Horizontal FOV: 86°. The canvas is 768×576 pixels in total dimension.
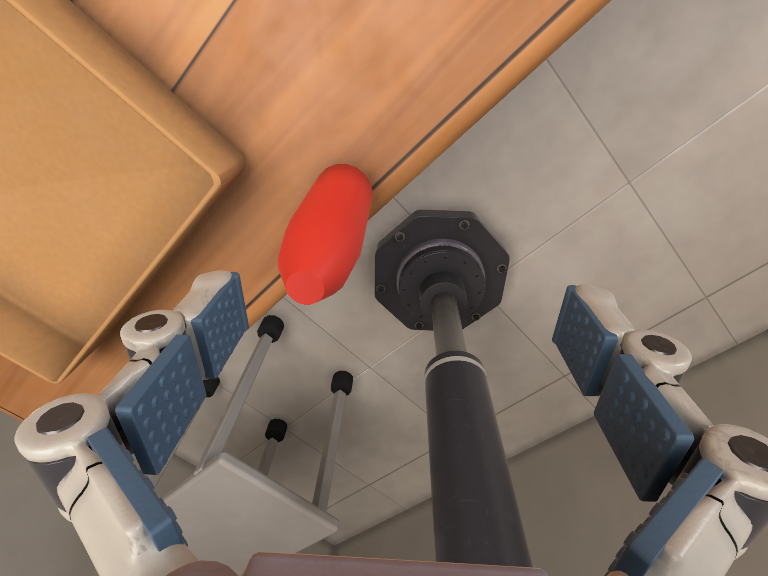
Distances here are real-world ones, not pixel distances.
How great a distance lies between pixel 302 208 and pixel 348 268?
0.156 feet

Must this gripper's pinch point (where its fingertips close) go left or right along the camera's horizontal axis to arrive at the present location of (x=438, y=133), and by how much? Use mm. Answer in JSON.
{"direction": "right", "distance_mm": 32}

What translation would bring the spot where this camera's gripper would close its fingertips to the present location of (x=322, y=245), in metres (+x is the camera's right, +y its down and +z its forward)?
(-0.035, -0.026, 0.054)

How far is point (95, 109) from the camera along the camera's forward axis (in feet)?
0.924

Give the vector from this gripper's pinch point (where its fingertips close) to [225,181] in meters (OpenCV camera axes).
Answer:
(-0.108, -0.075, 0.125)

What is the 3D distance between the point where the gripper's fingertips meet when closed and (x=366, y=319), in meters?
1.114

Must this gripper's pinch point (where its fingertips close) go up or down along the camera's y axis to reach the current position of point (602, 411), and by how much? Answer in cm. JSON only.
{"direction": "down", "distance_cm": 2.7}

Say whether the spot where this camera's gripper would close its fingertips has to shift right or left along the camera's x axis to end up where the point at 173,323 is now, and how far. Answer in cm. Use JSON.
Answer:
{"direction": "left", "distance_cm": 6.1}

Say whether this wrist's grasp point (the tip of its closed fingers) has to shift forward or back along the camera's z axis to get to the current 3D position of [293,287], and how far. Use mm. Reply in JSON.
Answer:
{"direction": "forward", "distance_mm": 49}

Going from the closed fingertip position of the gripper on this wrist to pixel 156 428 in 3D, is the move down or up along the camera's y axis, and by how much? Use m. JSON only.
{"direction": "down", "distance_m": 0.026}

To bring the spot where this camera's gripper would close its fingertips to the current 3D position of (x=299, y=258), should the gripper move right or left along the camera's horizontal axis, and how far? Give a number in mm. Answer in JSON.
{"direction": "left", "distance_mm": 44}

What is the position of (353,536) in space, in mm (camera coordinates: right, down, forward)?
(-140, 1137, 1873)

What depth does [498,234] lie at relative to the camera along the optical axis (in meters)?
1.089

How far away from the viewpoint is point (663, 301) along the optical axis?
3.844 feet

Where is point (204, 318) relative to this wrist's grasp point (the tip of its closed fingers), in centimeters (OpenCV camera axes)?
(-5.5, 0.3, -2.7)

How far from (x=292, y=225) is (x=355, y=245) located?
3.4cm

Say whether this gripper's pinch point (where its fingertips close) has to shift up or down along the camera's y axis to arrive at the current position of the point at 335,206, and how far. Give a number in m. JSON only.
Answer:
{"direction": "up", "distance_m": 0.050}

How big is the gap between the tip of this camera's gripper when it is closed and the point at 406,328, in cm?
112.8

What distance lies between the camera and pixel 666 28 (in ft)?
2.760

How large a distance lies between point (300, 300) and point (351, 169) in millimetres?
134
